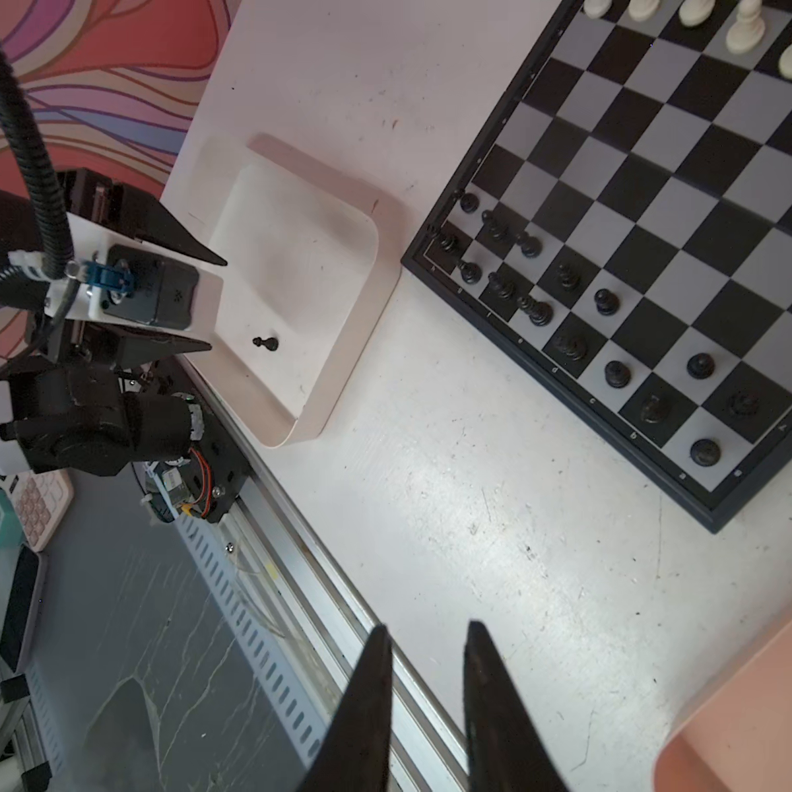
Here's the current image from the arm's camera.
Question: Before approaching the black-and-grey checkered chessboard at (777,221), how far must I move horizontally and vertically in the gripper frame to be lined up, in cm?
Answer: 17.3 centimetres to the right and 6.2 centimetres up.

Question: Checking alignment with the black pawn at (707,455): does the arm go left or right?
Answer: Right.

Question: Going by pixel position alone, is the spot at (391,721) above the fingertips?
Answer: No.

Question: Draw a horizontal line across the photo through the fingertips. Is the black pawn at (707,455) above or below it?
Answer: Above.

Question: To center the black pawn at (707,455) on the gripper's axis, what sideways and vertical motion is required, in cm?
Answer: 14.0 centimetres to the right and 3.3 centimetres down.

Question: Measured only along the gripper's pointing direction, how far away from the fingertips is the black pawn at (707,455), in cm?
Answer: 11.6 centimetres.

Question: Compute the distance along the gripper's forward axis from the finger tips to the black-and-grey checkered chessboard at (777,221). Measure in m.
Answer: 0.162 metres.

